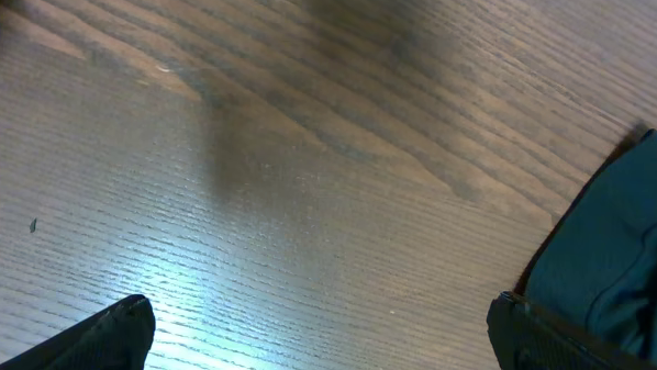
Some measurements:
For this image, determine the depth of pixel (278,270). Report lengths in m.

Around 0.207 m

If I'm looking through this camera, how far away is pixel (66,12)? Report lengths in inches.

Around 7.0 in

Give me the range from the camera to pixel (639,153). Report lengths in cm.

Around 25.5 cm

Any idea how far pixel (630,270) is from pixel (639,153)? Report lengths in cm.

Around 8.4 cm

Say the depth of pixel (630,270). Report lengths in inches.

Around 10.1 in

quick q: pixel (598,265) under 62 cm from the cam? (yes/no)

Yes

